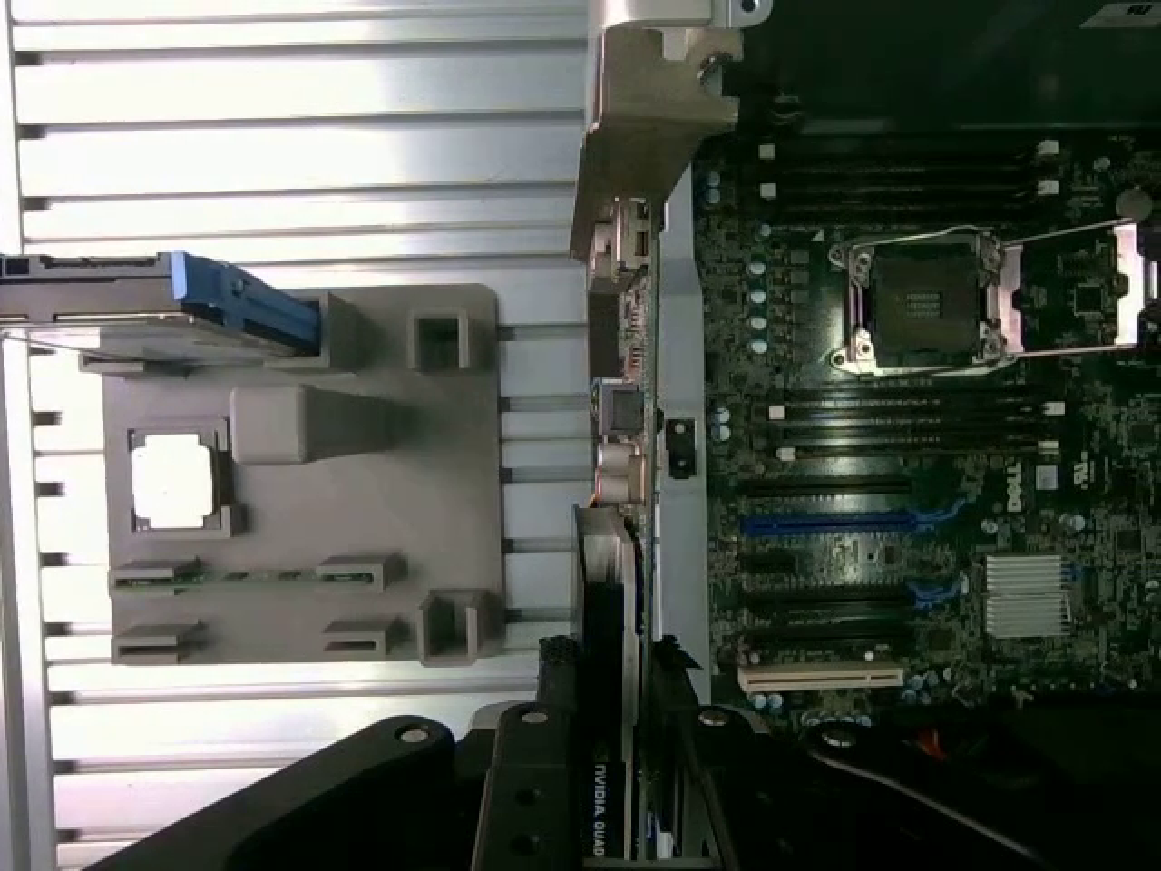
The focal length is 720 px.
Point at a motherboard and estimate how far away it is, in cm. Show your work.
Location: (933, 372)
Edges: (926, 138), (926, 704)
Size in pixels = 704 - 138 = 566 px
Actual size ≈ 30.2 cm
Distance = focal length · actual size / size in pixels = 720 · 30.2 / 566 = 38.4 cm
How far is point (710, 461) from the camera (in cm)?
38.4
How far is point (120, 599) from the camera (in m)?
0.394
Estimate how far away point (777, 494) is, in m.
0.382
